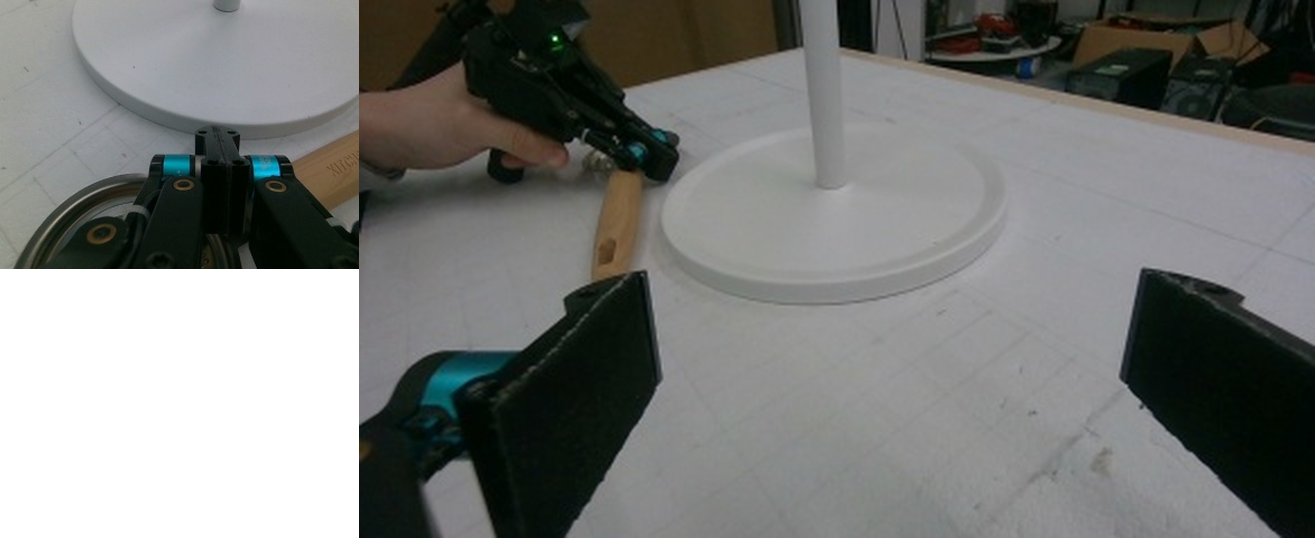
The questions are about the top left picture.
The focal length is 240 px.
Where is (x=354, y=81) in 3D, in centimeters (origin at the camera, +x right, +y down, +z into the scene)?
(9.7, -3.0, 12.9)

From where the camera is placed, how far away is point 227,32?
0.153 m

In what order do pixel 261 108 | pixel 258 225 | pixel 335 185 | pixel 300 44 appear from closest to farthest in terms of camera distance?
pixel 258 225 < pixel 335 185 < pixel 261 108 < pixel 300 44

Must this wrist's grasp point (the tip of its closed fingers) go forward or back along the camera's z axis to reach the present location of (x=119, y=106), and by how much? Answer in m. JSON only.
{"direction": "forward", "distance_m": 0.021}

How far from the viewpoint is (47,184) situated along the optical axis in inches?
4.32

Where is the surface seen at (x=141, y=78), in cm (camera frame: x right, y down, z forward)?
(-2.0, -2.9, 13.0)

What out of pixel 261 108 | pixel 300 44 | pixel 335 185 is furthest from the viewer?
pixel 300 44

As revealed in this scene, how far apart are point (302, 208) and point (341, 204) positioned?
67 mm

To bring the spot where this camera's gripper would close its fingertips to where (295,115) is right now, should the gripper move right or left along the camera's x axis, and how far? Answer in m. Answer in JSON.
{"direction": "right", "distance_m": 0.042}

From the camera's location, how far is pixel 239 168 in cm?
6.8

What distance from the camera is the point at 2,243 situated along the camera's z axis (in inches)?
3.80

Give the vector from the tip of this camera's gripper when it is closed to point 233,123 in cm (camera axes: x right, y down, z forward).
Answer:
(1.0, -1.3, 0.1)

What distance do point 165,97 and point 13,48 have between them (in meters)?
0.111

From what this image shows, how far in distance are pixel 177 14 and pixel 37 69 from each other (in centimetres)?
9.5

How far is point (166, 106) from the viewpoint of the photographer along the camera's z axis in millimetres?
119

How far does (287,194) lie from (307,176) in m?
0.040

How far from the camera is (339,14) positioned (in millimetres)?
165

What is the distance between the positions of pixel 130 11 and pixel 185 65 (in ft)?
0.208

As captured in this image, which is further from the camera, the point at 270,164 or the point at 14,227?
the point at 14,227

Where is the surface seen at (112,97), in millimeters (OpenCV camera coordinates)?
(-36, -20, 136)

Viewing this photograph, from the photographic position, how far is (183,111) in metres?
0.118

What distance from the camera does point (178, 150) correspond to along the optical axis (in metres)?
0.119

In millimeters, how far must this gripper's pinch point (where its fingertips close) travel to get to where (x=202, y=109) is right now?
21

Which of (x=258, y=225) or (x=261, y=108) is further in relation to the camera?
(x=261, y=108)

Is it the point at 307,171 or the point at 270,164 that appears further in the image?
the point at 307,171

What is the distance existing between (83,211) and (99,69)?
7.7cm

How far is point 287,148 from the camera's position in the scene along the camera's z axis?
11.8cm
